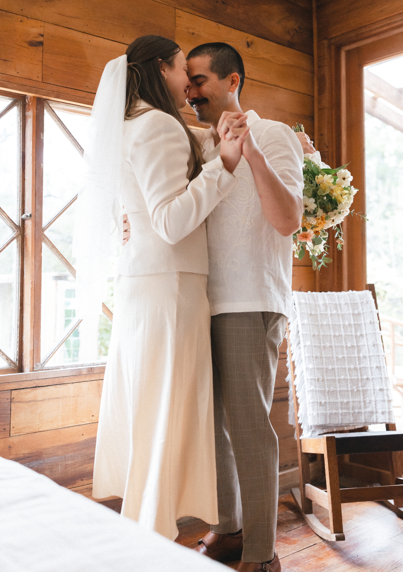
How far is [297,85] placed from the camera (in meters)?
2.61

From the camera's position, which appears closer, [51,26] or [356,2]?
[51,26]

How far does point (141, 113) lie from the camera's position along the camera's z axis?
1.32m

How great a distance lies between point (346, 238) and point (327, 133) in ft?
1.80

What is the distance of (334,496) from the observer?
175 cm

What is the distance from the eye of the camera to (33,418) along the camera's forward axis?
1734 millimetres

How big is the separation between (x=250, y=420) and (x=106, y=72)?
104cm

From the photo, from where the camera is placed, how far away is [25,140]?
6.01ft

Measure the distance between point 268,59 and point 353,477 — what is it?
2.10m

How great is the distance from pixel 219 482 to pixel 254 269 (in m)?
0.70

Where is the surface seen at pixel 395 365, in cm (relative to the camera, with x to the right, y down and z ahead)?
(93, 38, 245)

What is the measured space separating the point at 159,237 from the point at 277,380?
1.34m

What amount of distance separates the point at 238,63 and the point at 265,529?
1437 mm

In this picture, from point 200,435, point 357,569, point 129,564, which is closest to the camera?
point 129,564

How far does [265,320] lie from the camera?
58.4 inches

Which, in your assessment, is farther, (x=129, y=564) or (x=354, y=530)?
(x=354, y=530)

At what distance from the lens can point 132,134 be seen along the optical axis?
131cm

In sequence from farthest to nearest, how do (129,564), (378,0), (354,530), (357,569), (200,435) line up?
(378,0)
(354,530)
(357,569)
(200,435)
(129,564)

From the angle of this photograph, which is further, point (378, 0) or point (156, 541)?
point (378, 0)

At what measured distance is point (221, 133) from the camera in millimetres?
1299

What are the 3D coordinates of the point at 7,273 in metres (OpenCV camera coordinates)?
(-0.68, -0.04, 1.80)

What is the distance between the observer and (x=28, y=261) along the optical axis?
1.80 m

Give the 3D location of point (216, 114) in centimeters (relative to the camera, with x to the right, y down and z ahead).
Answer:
(5, -56, 165)
